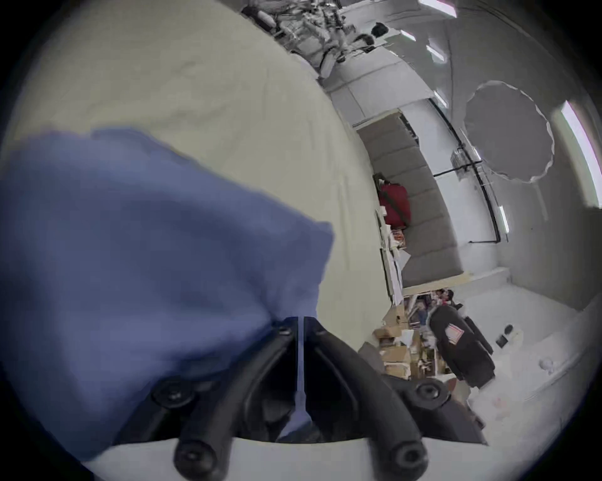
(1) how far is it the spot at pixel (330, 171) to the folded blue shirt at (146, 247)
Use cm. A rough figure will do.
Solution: 35
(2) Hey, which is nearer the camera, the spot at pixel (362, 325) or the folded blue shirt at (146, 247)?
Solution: folded blue shirt at (146, 247)
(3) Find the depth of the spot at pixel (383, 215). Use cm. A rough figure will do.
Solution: 81
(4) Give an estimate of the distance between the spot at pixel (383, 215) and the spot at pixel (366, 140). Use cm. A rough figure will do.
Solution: 63
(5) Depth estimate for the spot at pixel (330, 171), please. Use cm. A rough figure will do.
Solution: 35
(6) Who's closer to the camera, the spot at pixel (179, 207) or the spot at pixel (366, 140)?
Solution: spot at pixel (179, 207)
